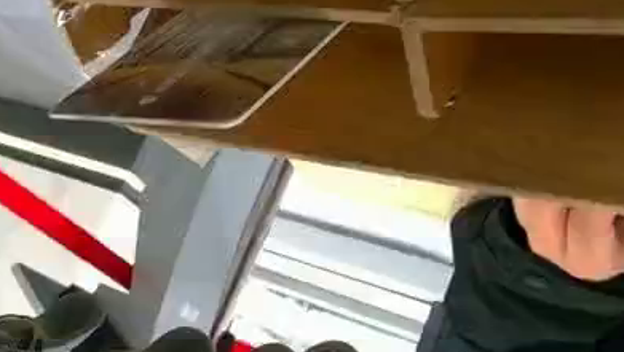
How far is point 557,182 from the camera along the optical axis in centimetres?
13.9

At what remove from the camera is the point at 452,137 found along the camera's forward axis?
0.504 ft

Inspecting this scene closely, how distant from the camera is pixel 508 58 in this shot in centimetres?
16.0

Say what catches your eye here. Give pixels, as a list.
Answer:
- shiny card (200, 67)

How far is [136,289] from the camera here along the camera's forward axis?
1250 millimetres

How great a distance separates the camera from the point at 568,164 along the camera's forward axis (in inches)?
5.55

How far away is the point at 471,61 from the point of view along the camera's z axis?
0.161m

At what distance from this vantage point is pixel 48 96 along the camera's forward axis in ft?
11.282

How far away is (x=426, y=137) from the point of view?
0.156 metres
